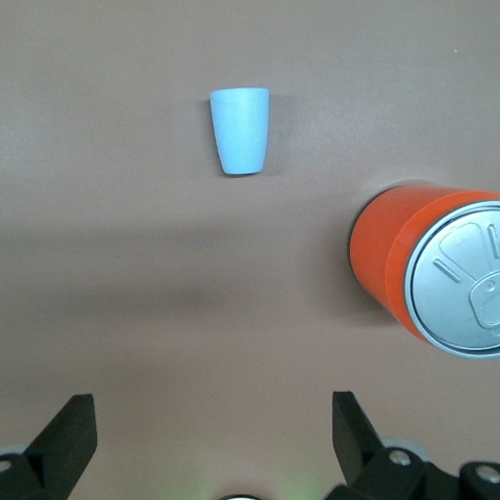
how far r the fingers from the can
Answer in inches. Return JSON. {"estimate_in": 12.7}
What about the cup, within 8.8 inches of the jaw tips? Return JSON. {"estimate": false}
